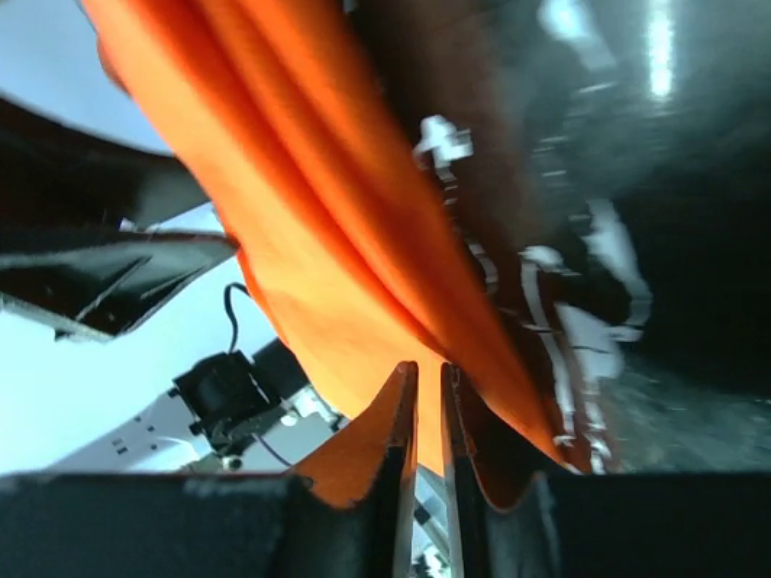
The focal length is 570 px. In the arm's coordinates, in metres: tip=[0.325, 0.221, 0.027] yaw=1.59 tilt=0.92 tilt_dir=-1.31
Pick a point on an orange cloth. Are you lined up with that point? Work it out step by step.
Orange cloth: pixel (228, 39)
Going straight down, the gripper lands at: (485, 327)
Gap right in the picture ≈ -0.064 m
Gap up in the picture ≈ 0.063 m
Picture right, in the arm's axes = (cos(yaw), sin(yaw)) = (cos(1.59), sin(1.59)) = (-0.019, 1.000)
Picture up, in the arm's axes = (-sin(yaw), cos(yaw)) = (-1.000, -0.019)
Move = gap right × picture right + gap up × picture up = -0.064 × (-0.019, 1.000) + 0.063 × (-1.000, -0.019) = (-0.062, -0.065) m
Target = tip + move = (0.325, 0.221) + (-0.062, -0.065) = (0.263, 0.156) m
Distance to move = √((-0.062)² + (-0.065)²) = 0.090 m
Lined up (within 0.02 m)? 0.090 ≥ 0.02, so no
